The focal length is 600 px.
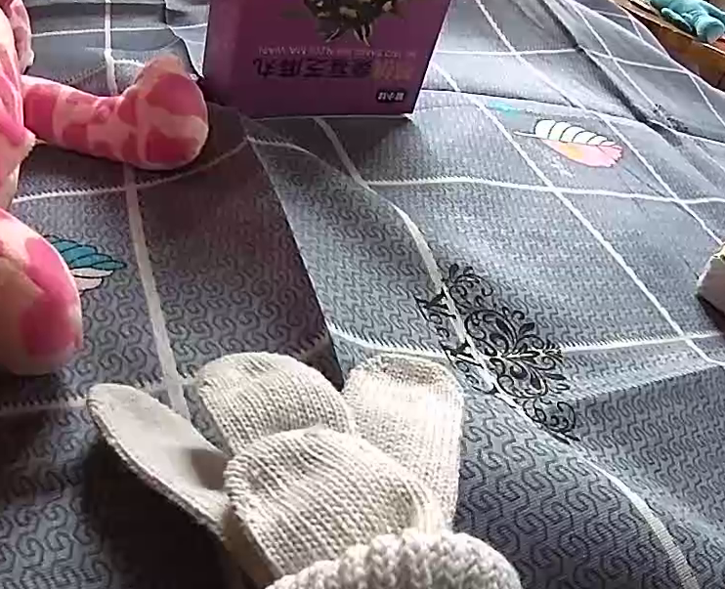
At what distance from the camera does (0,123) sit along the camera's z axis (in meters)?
0.142

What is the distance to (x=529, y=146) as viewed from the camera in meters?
0.321

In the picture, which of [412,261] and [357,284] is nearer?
[357,284]

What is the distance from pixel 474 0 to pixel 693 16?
617 mm

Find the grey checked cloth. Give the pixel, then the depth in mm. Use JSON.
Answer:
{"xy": [591, 180], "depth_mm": 312}

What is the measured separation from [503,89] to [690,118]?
0.208 metres

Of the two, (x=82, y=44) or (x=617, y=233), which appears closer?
(x=617, y=233)

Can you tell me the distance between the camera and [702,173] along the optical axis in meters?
0.376

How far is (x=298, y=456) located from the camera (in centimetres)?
10.8

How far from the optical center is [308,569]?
0.085 metres

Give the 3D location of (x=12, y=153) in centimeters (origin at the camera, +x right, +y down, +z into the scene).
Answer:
(-9.8, -4.6, 14.8)

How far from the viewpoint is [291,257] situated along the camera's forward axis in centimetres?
18.3

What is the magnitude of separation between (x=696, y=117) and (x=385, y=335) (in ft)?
1.487

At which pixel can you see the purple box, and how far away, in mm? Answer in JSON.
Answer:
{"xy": [337, 4], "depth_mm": 249}

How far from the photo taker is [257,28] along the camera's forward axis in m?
0.244

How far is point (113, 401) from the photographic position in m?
0.131

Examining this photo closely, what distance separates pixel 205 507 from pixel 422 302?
10.6 centimetres

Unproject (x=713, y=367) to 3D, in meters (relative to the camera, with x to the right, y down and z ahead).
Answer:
(0.138, 0.022, 0.207)

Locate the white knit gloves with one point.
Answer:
(357, 541)

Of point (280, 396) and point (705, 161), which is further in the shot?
point (705, 161)
